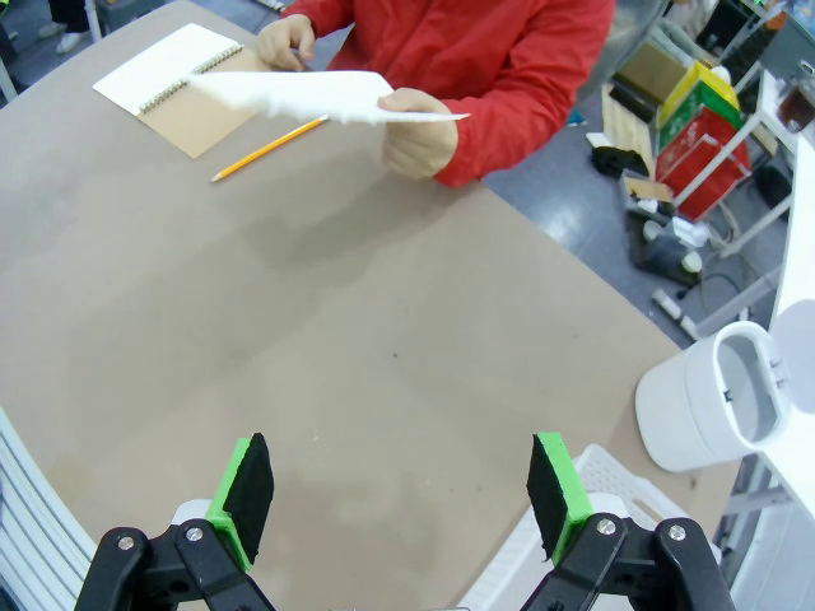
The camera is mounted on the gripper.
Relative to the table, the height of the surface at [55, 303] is 0.0 centimetres.
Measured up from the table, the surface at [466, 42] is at 9.6 centimetres.
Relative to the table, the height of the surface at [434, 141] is 12.2 centimetres.
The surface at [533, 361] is 0.0 centimetres above the table.
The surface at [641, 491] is 7.1 centimetres above the table.
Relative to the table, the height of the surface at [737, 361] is 8.4 centimetres.
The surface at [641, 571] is 34.1 centimetres above the table.
